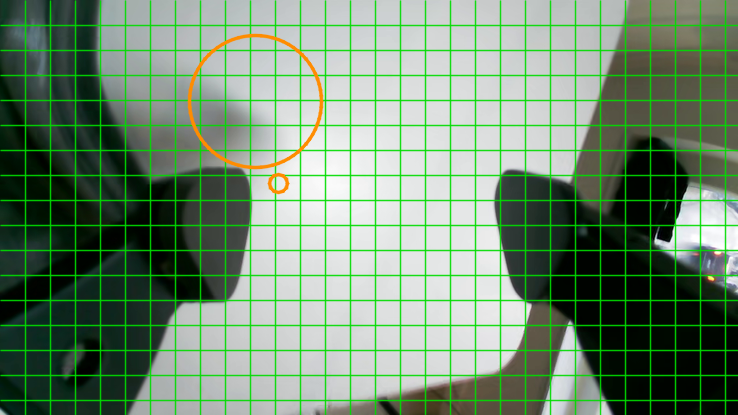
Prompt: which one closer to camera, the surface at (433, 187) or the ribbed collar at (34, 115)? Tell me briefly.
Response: The ribbed collar at (34, 115) is the nearer one.

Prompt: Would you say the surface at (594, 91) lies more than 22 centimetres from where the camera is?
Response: yes

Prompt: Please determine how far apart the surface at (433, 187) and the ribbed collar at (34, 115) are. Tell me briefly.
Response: Estimated: 23.5 centimetres.

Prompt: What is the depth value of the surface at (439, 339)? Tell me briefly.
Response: It's roughly 31.6 centimetres from the lens.

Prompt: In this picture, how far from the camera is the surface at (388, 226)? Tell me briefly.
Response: Looks like 25.0 centimetres.

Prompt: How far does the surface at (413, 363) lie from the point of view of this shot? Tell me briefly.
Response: It's about 30.2 centimetres away.

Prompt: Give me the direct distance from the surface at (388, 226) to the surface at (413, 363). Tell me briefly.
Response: Estimated: 14.7 centimetres.

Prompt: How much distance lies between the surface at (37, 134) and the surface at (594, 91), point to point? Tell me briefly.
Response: Roughly 47.3 centimetres in a straight line.

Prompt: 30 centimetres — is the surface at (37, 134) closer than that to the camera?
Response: yes

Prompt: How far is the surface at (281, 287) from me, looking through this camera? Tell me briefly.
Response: It's roughly 21.3 centimetres from the lens.

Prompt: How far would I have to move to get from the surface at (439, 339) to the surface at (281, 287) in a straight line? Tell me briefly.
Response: Around 18.3 centimetres.

